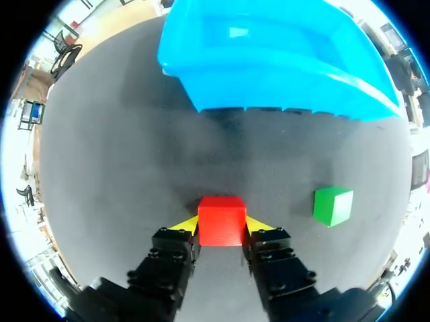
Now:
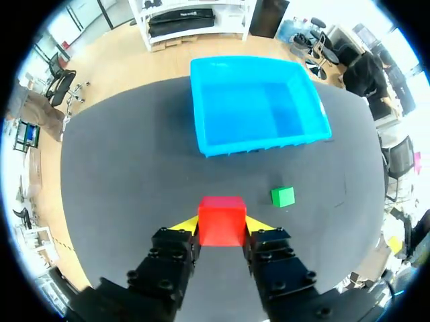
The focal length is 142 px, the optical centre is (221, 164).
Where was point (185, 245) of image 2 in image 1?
on the gripper
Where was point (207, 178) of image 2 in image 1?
[196, 155]
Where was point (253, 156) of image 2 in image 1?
[291, 121]
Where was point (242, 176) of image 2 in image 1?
[267, 158]
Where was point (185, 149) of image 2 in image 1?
[160, 98]
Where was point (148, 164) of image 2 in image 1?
[105, 127]
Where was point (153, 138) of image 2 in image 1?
[118, 86]
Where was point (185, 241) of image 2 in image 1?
on the gripper
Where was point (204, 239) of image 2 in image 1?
moved
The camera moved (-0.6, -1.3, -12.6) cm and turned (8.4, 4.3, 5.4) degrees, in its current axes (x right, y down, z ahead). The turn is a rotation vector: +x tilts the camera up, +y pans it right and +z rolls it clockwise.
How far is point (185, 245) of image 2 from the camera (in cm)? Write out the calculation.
Match in image 1: it moves with the camera, so can't triangulate
Depth ≈ 7.2 cm
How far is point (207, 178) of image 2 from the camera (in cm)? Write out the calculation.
Match in image 1: (196, 155)
Lens distortion: small
Without the rotation = (196, 155) rotated by (-8.4, -4.3, -5.4) degrees = (185, 179)
Disparity in x = 185 - 207 = -22 px
Pixels from centre = 185 - 221 = -36 px
Depth = (focal length × move right - pixels from centre × move ahead) / disparity = (142 × (-0.6) - (-36) × (-12.6)) / (-22) = (-85.2 - 453.6) / (-22) = -538.8 / (-22) = 24.5 cm
